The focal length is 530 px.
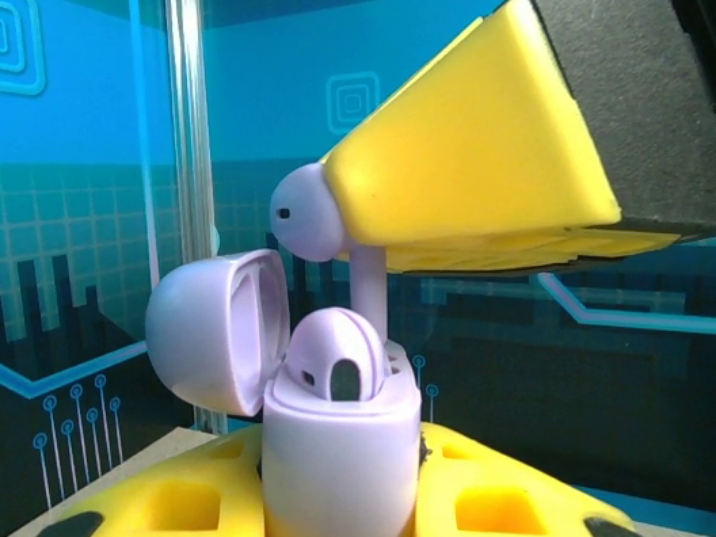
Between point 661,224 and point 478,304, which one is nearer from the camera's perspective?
point 661,224

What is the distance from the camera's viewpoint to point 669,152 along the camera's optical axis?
0.259 ft

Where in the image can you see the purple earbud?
(304, 212)

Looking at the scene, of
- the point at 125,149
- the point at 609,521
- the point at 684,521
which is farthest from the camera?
the point at 125,149

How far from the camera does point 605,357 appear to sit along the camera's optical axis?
63.3 centimetres

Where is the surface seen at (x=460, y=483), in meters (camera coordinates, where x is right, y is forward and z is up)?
(0.014, 0.073, -0.030)

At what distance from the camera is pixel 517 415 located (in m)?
0.684

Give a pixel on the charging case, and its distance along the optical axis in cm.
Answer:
[341, 476], 6.3 cm

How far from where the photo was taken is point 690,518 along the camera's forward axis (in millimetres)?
600

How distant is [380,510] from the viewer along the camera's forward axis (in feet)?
0.219

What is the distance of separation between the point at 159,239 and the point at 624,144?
75.1cm

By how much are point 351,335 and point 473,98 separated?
0.037 m

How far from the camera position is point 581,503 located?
0.070m

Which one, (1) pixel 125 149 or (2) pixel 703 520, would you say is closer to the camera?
(2) pixel 703 520

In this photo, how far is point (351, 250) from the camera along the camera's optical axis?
0.083 m

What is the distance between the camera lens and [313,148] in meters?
0.723

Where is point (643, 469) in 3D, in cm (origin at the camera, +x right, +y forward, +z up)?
(33.8, 63.8, -23.9)

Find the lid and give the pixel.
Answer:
(205,347)

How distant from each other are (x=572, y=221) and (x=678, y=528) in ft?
2.193

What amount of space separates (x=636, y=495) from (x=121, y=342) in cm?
67.9
